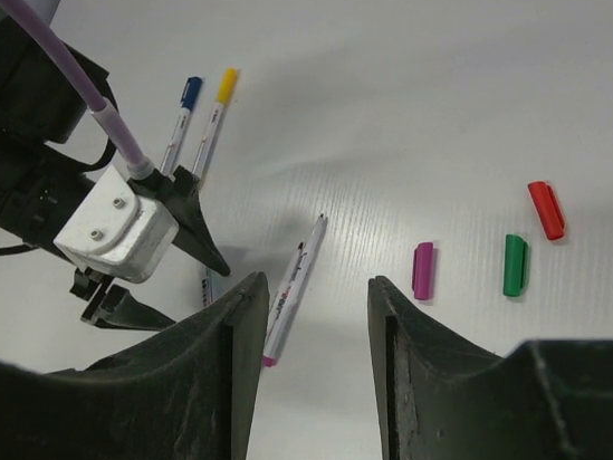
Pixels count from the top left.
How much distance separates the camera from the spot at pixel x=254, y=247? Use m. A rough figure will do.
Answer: ~0.40 m
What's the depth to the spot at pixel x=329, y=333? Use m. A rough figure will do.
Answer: ~0.34 m
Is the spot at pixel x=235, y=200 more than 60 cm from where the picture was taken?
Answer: no
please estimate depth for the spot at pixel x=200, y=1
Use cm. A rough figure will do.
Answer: ~56 cm
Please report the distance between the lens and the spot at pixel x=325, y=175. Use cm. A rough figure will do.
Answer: ~39 cm
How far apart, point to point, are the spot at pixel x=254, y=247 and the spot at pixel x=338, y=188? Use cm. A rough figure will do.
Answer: ~9 cm
